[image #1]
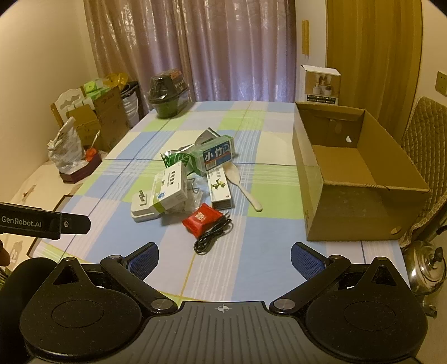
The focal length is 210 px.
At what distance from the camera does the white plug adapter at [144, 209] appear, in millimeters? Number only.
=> 385
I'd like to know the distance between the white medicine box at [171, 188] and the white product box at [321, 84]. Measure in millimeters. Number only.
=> 593
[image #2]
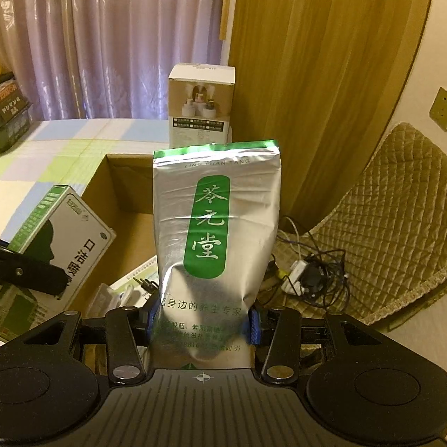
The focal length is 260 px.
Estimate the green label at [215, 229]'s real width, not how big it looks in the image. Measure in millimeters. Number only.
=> 17
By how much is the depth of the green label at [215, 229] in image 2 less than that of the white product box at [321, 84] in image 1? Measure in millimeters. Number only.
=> 462
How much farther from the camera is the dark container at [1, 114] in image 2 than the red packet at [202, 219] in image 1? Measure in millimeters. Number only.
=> 125
